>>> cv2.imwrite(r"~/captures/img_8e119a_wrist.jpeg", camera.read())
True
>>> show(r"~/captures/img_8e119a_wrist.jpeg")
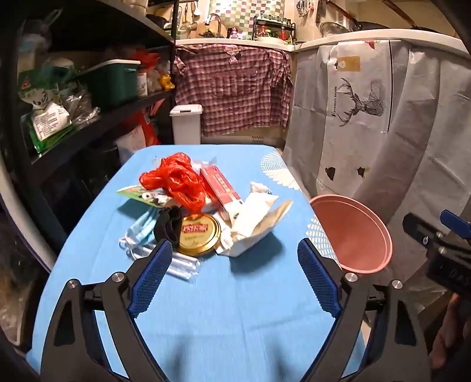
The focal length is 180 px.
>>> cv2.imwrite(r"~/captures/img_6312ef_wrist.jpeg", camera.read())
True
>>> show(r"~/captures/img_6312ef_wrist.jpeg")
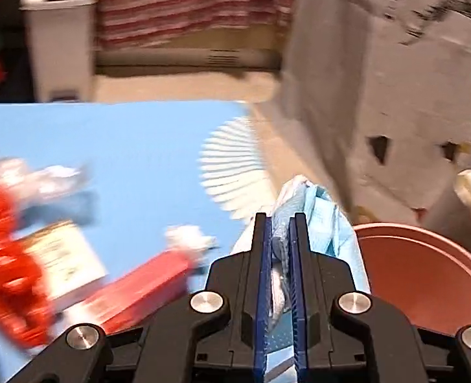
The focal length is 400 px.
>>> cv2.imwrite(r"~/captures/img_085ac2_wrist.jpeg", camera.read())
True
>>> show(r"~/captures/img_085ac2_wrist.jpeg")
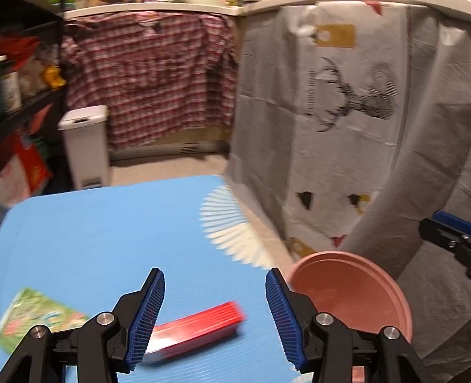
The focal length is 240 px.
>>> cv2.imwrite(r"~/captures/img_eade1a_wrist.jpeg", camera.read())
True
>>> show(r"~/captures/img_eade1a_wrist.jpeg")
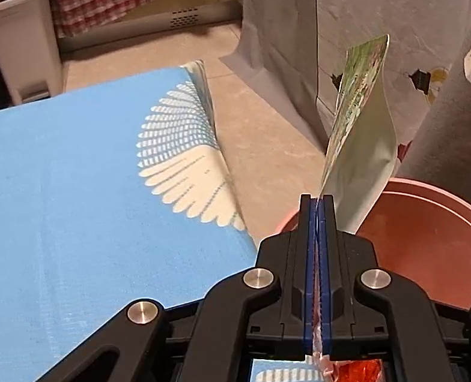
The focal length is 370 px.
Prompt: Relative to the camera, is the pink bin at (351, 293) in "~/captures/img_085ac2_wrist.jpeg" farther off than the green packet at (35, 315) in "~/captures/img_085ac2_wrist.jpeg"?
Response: Yes.

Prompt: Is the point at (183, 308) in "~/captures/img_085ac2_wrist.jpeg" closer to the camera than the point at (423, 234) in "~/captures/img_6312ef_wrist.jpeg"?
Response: Yes.

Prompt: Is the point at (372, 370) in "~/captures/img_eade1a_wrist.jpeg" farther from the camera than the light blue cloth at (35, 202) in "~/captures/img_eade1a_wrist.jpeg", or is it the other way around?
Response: The point at (372, 370) in "~/captures/img_eade1a_wrist.jpeg".

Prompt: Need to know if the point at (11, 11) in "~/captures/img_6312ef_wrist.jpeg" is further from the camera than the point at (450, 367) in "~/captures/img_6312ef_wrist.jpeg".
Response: Yes.

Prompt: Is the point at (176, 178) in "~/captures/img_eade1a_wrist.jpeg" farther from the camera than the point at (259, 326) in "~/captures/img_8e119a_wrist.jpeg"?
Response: Yes.

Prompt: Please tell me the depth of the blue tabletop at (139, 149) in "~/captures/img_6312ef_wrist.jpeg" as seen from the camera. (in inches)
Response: 18.6 in.

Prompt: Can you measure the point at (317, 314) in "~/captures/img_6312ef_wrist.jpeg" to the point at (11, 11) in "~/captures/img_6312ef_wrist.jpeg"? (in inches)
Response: 49.6 in.

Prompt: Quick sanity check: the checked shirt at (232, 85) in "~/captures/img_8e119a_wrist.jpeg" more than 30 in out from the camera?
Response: Yes.

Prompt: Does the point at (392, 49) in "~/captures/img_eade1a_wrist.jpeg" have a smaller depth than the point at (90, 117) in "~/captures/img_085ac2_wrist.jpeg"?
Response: Yes.

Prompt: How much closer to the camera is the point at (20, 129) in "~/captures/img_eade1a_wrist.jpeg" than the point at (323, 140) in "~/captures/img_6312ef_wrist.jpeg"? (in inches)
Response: 22.5 in.

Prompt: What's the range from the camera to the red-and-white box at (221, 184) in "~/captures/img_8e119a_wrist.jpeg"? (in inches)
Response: 12.8 in.

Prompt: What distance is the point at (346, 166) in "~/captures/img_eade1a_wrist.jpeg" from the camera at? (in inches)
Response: 5.3 in.

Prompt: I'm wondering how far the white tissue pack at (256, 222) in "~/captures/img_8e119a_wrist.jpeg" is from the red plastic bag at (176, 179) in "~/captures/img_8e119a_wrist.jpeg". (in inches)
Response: 6.3 in.

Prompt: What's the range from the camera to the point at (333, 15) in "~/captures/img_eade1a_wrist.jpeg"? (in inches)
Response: 20.8 in.

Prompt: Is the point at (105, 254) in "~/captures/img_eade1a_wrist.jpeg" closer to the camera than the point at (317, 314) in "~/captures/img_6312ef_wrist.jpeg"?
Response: No.

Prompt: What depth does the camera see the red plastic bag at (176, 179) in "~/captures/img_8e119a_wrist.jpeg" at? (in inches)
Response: 12.1 in.

